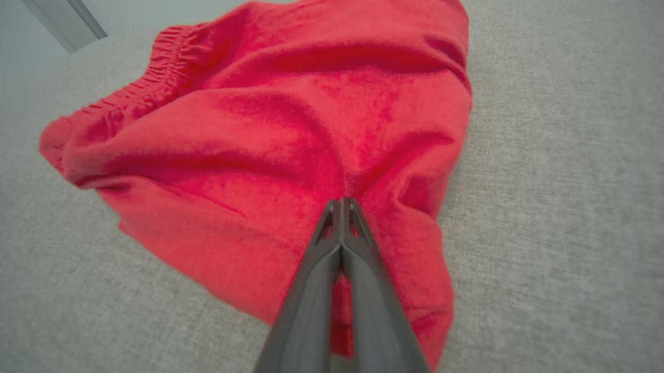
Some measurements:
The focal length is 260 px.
the red fabric located at (290, 130) z distance from camera ... 4.3 inches
lens-to-point at (185, 243) distance ... 4.0 inches
closest to lens, the point at (129, 59) or the point at (461, 245) ... The point at (461, 245)
the point at (329, 134) range from camera ... 4.0 inches
camera-to-point at (521, 263) distance ... 3.2 inches
